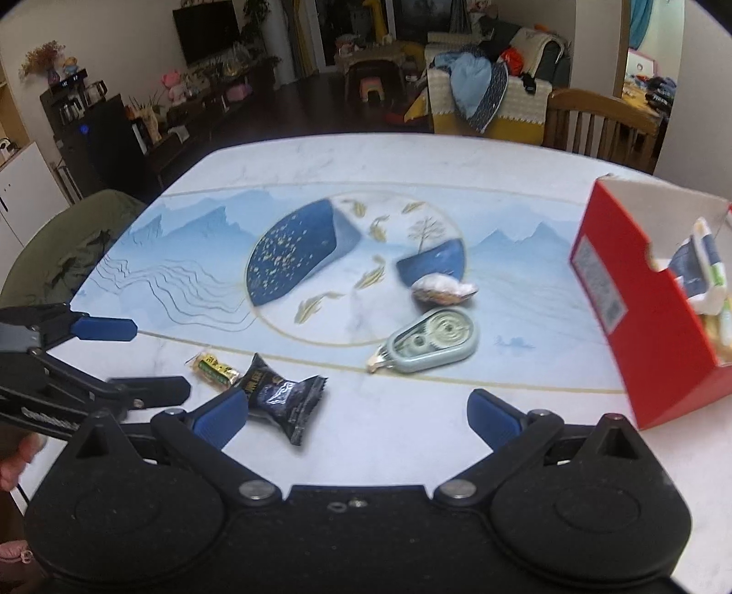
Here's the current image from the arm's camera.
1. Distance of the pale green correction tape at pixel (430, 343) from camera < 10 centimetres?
No.
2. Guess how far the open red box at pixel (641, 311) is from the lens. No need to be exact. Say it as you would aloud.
Twenty-one centimetres.
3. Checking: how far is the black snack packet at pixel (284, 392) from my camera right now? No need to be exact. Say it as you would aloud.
Twenty-four centimetres.
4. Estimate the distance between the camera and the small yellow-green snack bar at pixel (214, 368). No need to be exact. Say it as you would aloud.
Twenty-seven centimetres.
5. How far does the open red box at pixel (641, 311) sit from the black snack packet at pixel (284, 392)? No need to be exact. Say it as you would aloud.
Twenty-nine centimetres.
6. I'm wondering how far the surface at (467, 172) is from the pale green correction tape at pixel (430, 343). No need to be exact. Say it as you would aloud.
Thirty-one centimetres.
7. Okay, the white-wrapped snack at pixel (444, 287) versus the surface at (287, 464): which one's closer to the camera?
The surface at (287, 464).
